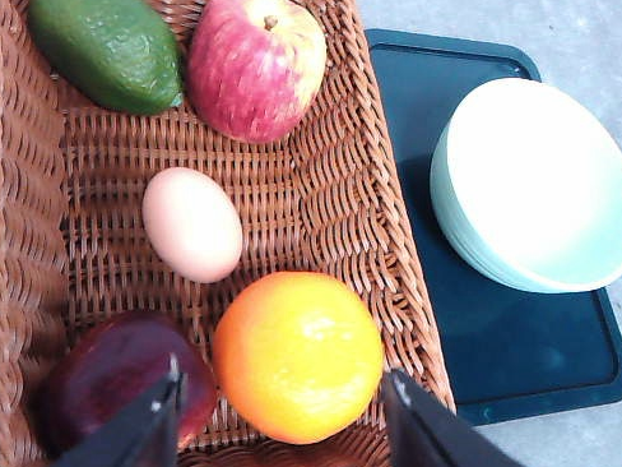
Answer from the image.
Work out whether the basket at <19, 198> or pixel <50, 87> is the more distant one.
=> Pixel <50, 87>
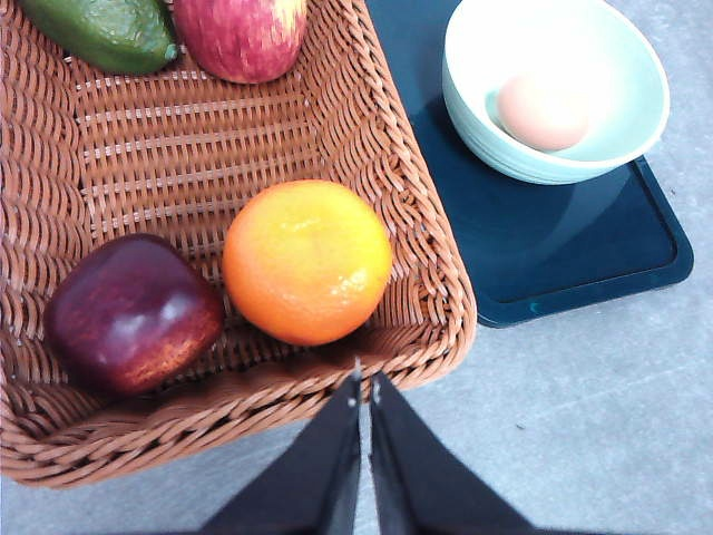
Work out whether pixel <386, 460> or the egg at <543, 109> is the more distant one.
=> The egg at <543, 109>
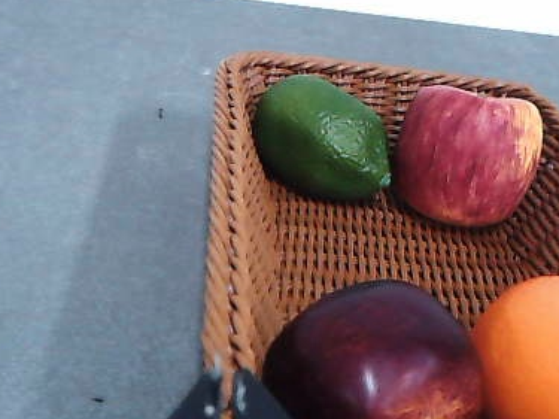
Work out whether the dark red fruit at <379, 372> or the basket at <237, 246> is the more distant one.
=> The basket
